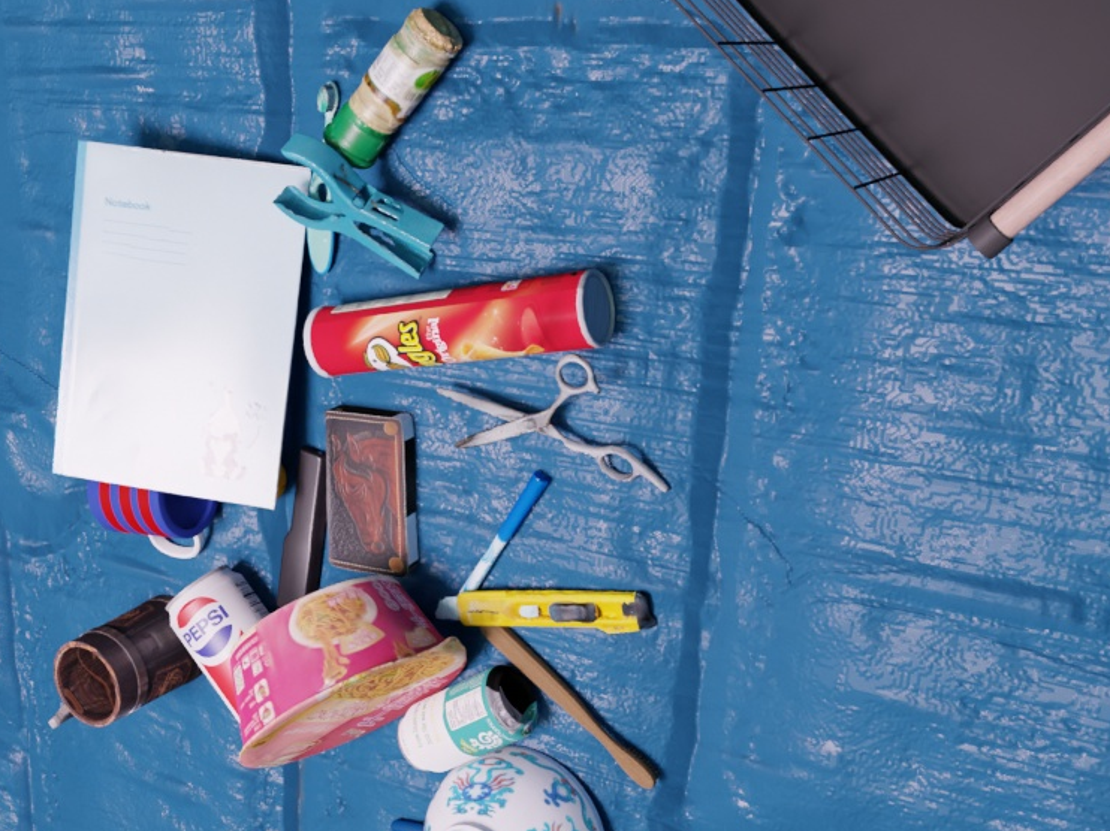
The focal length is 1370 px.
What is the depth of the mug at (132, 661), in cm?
115.7
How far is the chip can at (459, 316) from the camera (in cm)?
92.3
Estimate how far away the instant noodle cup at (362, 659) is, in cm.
99.6
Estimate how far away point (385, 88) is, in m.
0.886
